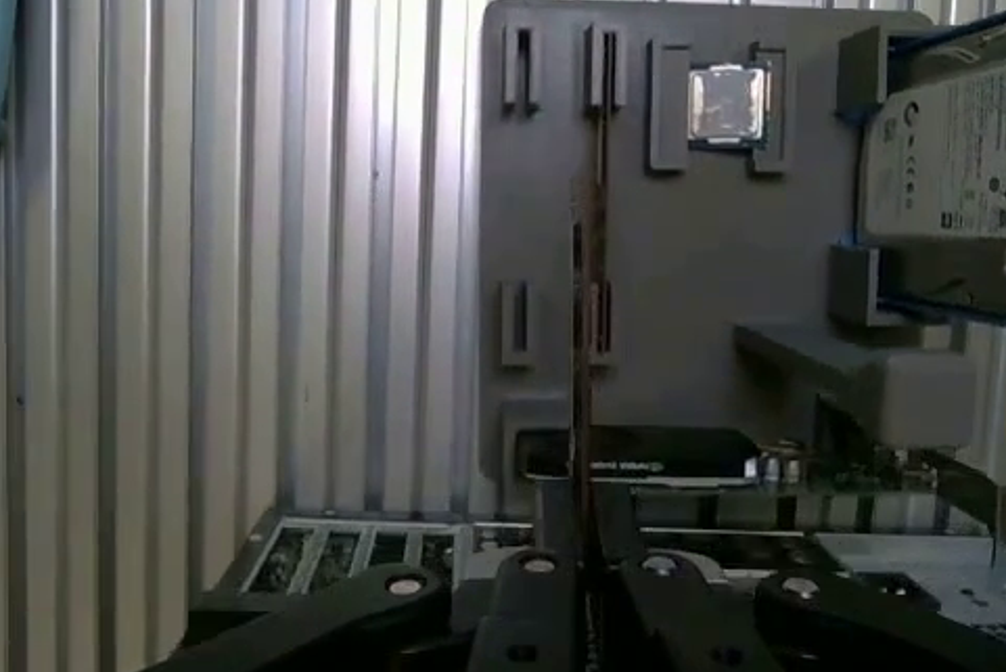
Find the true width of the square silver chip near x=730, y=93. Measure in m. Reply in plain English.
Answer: To fit around the square silver chip near x=730, y=93, the fingers should spread 0.034 metres.
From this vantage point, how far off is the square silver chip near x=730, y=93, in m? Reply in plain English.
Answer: The square silver chip near x=730, y=93 appears at a camera distance of 0.353 metres.
